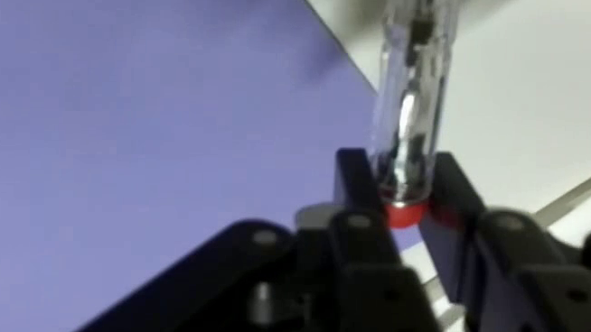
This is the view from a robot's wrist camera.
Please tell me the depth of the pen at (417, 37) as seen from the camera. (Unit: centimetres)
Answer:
14.4 cm.
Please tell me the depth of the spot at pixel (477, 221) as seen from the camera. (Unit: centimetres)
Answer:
13.2 cm.
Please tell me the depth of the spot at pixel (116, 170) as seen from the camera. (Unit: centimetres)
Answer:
23.6 cm.
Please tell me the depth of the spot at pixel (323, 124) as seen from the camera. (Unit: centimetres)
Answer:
22.8 cm.
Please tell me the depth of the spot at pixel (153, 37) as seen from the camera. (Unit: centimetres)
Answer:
20.6 cm.
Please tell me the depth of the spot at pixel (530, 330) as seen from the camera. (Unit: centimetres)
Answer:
10.1 cm.
